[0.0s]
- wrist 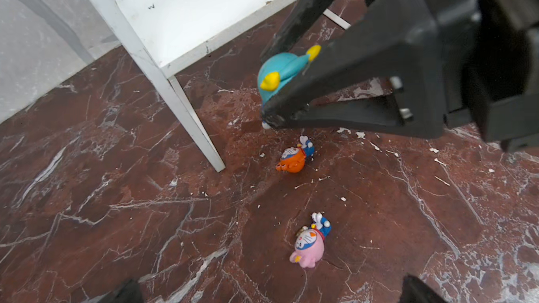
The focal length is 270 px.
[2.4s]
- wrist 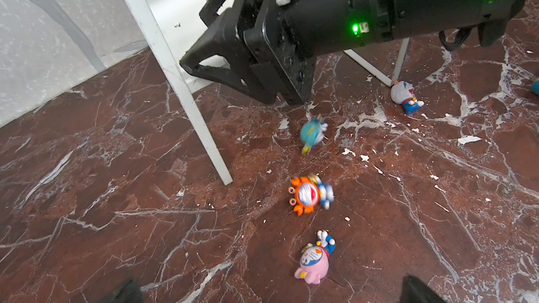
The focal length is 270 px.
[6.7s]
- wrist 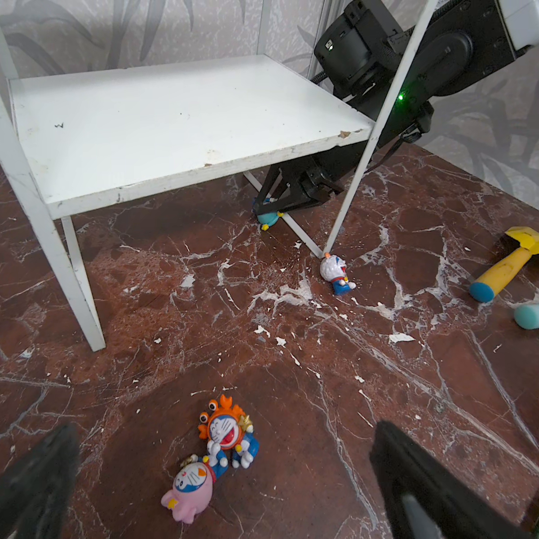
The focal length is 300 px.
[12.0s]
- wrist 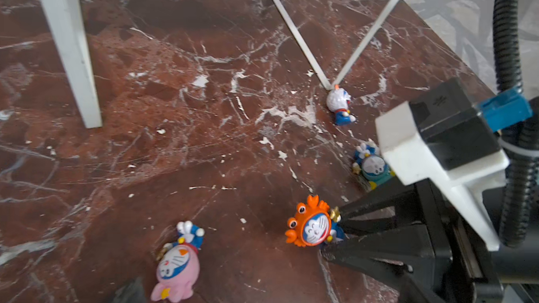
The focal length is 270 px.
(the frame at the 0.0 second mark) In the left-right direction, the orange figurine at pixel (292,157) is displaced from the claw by 3 centimeters right.
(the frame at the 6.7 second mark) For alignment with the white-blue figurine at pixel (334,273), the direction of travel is right.
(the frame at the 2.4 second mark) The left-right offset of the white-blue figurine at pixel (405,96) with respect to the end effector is 19 centimeters right.
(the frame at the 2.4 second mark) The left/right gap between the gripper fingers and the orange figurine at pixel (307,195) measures 5 centimeters right.
